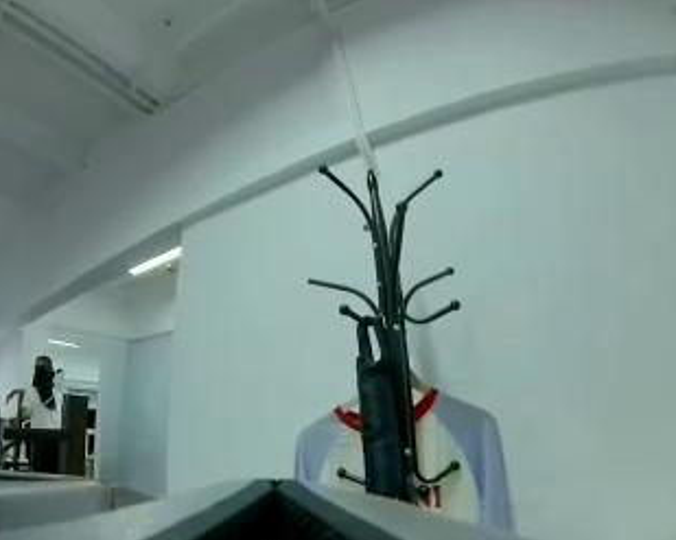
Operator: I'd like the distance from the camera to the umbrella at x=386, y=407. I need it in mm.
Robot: 586 mm
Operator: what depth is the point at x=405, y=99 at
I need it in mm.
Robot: 1295 mm
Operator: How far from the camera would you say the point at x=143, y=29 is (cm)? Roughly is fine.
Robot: 190 cm
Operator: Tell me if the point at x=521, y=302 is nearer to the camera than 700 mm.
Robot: No
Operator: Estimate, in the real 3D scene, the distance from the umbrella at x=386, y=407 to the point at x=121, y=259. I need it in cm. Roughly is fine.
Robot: 216 cm
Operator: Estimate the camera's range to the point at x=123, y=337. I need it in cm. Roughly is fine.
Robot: 448 cm
